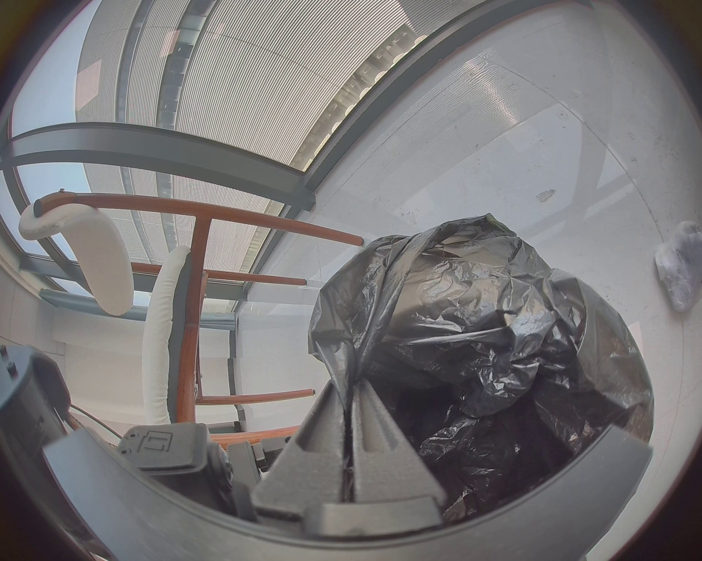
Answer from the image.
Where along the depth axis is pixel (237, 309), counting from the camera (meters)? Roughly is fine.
The z-distance from the camera to pixel (237, 309) is 1.94 m.
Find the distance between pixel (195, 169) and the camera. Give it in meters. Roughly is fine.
From the viewpoint of this photo, pixel (195, 169) is 0.48 m away.
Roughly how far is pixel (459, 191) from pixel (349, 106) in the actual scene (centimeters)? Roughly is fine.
The segment joining pixel (459, 191) and pixel (349, 106) has a length of 54 cm.
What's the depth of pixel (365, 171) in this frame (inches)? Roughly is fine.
Measured from the camera, pixel (365, 171) is 21 in away.
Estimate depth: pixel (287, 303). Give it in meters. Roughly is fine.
Pixel (287, 303) appears at a camera distance of 0.86 m.
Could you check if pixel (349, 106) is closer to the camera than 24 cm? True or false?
False.
